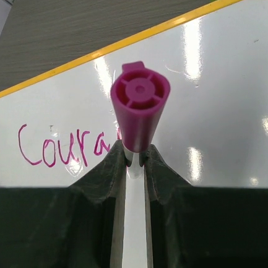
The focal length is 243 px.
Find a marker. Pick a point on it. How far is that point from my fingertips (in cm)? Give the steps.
Where the fingertips would meet: at (135, 148), depth ≈ 14.9 cm
Marker: at (139, 104), depth ≈ 6.0 cm
Forward = object depth − fingertip depth = 6.0 − 14.9 = -8.9 cm
Right of the fingertips ≈ 0.3 cm
Down from the fingertips ≈ -2.2 cm
Distance = √(forward² + right² + down²) = √((-8.9)² + 0.3² + (-2.2)²) = 9.2 cm
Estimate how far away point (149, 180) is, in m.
0.087
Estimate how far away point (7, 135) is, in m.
0.258
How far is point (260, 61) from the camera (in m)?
0.147
